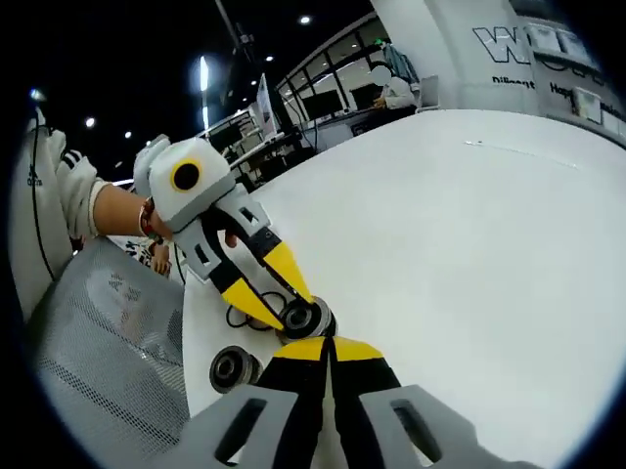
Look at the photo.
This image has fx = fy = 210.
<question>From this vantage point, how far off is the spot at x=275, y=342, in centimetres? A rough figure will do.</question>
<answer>It's roughly 15 centimetres from the lens.</answer>
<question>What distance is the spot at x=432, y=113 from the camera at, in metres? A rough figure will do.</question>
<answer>I'd estimate 0.71 metres.</answer>
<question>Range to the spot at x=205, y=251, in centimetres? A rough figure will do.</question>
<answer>15 centimetres, roughly.</answer>
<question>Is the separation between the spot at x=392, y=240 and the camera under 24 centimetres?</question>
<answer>Yes</answer>
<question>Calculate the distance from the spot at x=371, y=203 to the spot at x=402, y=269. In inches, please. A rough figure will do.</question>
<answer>5 inches or so.</answer>
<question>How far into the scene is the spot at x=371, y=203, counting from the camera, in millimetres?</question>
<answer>Approximately 257 millimetres.</answer>
